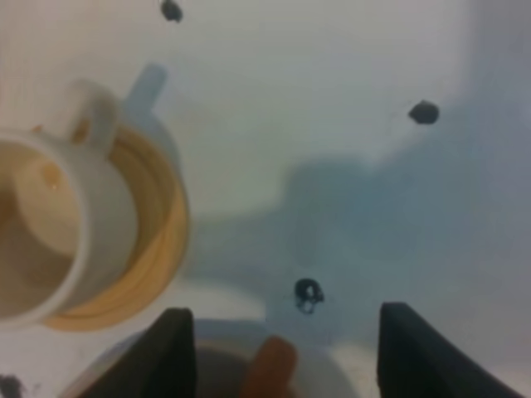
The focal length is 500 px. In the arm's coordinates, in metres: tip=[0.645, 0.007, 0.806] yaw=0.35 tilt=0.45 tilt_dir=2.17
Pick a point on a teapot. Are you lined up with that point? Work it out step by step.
Teapot: at (274, 367)
Going straight down, the gripper lands at: (286, 295)
Offset right in the picture: about -0.004 m
Offset up in the picture: about -0.022 m
Picture right, in the arm's axes = (cos(yaw), sin(yaw)) = (cos(0.35), sin(0.35)) = (0.939, 0.343)
Picture up, in the arm's axes = (-sin(yaw), cos(yaw)) = (-0.343, 0.939)
Move = offset right * picture right + offset up * picture up = -0.004 * (0.939, 0.343) + (-0.022) * (-0.343, 0.939) = (0.004, -0.022) m
Target = tip + move = (0.645, 0.007) + (0.004, -0.022) = (0.649, -0.015) m
Length of the move = sqrt(0.004^2 + (-0.022)^2) = 0.022 m
Lined up (within 0.02 m)? 0.022 >= 0.02, so no
